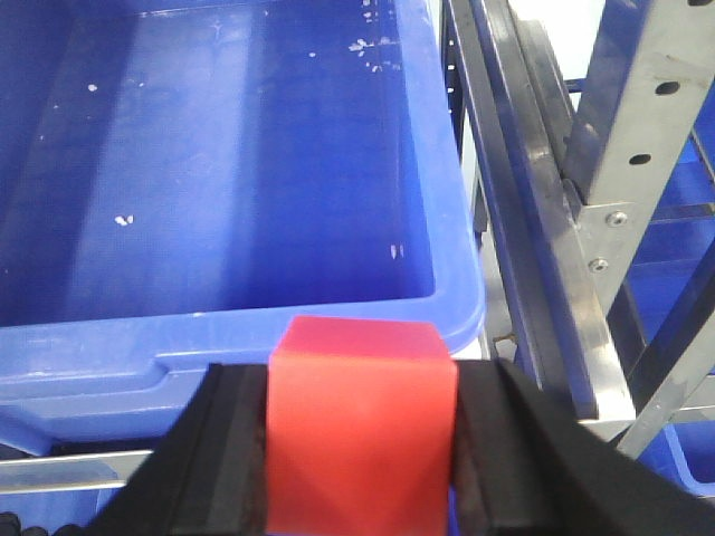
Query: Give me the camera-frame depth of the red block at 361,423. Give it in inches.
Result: 4 in
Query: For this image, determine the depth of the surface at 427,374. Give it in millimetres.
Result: 94 mm
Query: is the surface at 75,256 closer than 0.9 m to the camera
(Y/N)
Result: Y
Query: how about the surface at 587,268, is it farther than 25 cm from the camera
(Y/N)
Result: Y
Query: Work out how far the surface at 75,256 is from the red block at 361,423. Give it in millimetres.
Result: 391 mm
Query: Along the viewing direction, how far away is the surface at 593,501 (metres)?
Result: 0.06 m
